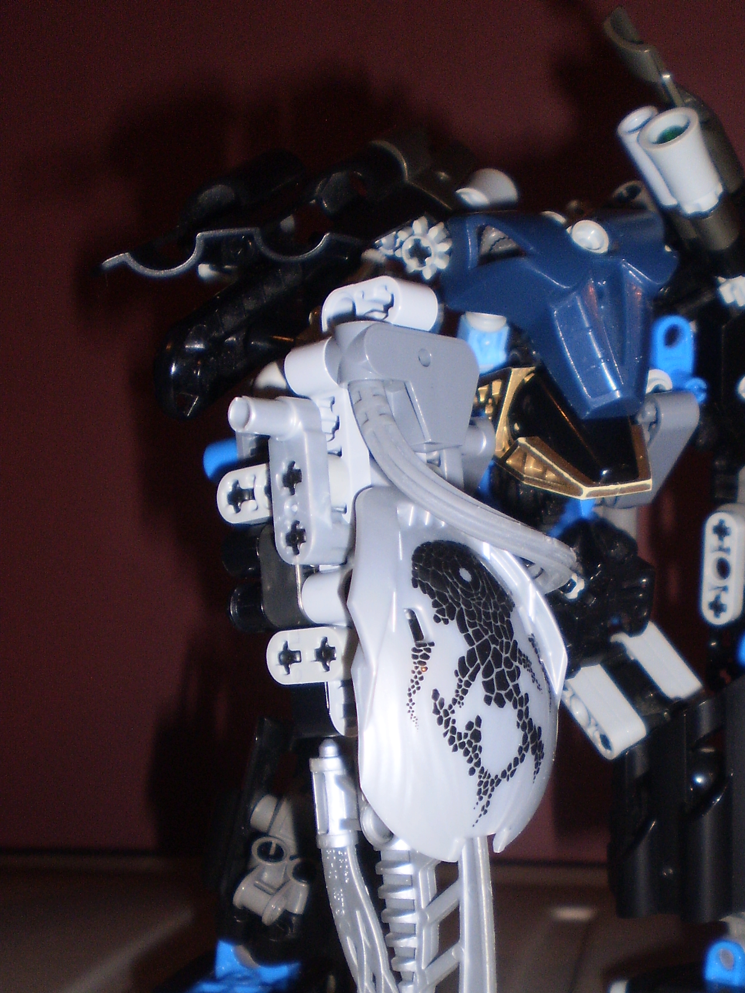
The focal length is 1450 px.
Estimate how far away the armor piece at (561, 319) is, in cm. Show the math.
Edge pixels: (441, 276), (672, 276)
Physical span ≈ 4.2 cm
Span in pixels = 672 − 441 = 231 px
Depth = focal length × physical span / span in pixels = 1450 × 4.2 / 231 = 26.4 cm
